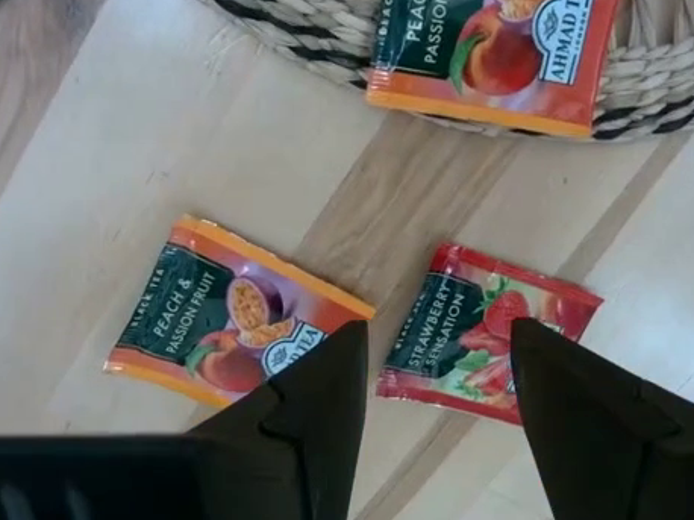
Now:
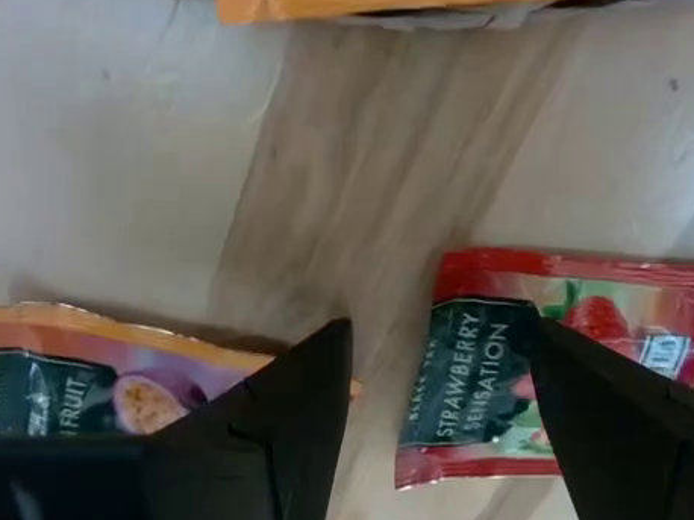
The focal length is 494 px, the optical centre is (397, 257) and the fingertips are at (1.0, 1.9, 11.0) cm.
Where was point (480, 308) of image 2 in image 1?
[451, 282]
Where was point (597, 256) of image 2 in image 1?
[519, 267]
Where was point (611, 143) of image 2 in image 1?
[532, 204]
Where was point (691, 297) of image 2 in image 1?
[566, 303]
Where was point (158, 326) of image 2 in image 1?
[269, 251]
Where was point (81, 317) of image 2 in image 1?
[227, 236]
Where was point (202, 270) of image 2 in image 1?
[302, 225]
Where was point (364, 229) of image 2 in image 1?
[398, 221]
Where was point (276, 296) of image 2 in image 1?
[339, 250]
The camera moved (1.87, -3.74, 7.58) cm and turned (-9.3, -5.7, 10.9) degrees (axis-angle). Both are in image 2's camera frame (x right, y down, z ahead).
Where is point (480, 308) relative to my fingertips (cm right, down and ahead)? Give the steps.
Match in image 1: (451, 282)
Lens distortion: small
Without the rotation = (451, 282) rotated by (9.3, 5.7, -10.9) degrees = (498, 186)
Shift in y = 186 − 308 = -122 px
Pixels from centre = 186 − 257 = -71 px
Depth = (focal length × move down − pixels from centre × move ahead) ÷ shift = (494 × (-3.74) − (-71) × 7.58) ÷ (-122) = (-1847.56 − (-538.18)) ÷ (-122) = -1309.38 ÷ (-122) = 10.7 cm
Right of the camera = (x − centre x) × depth ÷ focal length = (480 − 397) × 10.7 ÷ 494 = 1.8 cm
Down from the camera = (y − centre y) × depth ÷ focal length = (308 − 257) × 10.7 ÷ 494 = 1.1 cm
Offset = (right, down, depth) − fingertips = (1.8, 1.1, 10.7) − (1.0, 1.9, 11.0) = (0.8, -0.8, -0.3) cm
Is that point where the fingertips would close? yes
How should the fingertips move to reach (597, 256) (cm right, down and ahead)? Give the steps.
Match in image 1: (519, 267)
Lens distortion: small
Without the rotation = (519, 267) rotated by (9.3, 5.7, -10.9) degrees = (566, 157)
Shift in y = 157 − 256 = -99 px
Pixels from centre = 157 − 257 = -100 px
Depth = (focal length × move down − pixels from centre × move ahead) ÷ shift = (494 × (-3.74) − (-100) × 7.58) ÷ (-99) = (-1847.56 − (-758)) ÷ (-99) = -1089.56 ÷ (-99) = 11.0 cm
Right of the camera = (x − centre x) × depth ÷ focal length = (597 − 397) × 11.0 ÷ 494 = 4.5 cm
Down from the camera = (y − centre y) × depth ÷ focal length = (256 − 257) × 11.0 ÷ 494 = 0.0 cm
Offset = (right, down, depth) − fingertips = (4.5, 0.0, 11.0) − (1.0, 1.9, 11.0) = (3.5, -1.9, 0.0) cm
Is that point where the fingertips would close? maybe
